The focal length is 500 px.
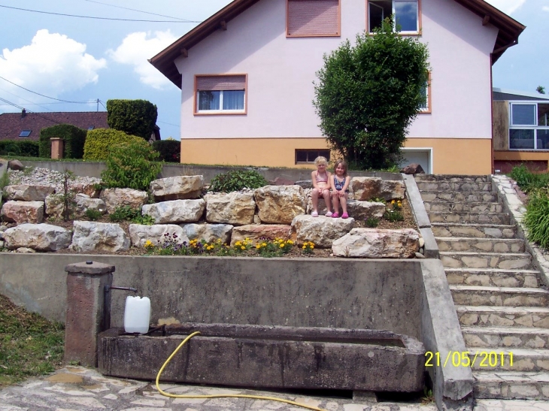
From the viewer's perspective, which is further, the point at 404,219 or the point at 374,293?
the point at 404,219

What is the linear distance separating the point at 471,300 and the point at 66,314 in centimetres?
461

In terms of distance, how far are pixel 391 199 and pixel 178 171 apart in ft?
12.3

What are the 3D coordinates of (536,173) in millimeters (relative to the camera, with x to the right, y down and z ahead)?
(4687, -578, 8969)

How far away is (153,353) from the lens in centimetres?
498

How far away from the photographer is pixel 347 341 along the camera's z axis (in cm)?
546

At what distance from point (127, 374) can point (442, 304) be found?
338cm

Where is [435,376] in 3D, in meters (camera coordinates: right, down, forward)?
(1.55, 1.66, 4.84)

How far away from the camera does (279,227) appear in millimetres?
7484

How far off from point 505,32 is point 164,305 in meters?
13.8

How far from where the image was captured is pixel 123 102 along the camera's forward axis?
15.8 meters

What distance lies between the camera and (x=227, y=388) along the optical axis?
16.3 feet

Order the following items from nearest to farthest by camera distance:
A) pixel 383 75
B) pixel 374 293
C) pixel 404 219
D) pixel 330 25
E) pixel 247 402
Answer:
1. pixel 247 402
2. pixel 374 293
3. pixel 404 219
4. pixel 383 75
5. pixel 330 25

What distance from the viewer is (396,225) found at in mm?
7590

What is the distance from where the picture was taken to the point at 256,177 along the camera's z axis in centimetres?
854

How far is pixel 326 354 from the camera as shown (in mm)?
4766

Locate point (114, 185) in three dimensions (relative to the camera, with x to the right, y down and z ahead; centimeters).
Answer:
(-270, -34, 847)

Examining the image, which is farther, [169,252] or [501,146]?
[501,146]

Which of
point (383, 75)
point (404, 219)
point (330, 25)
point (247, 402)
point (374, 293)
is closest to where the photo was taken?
point (247, 402)

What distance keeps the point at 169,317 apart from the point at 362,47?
749 cm

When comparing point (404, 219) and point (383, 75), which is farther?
point (383, 75)

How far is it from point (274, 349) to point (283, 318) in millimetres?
1266

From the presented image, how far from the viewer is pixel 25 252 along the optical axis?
273 inches
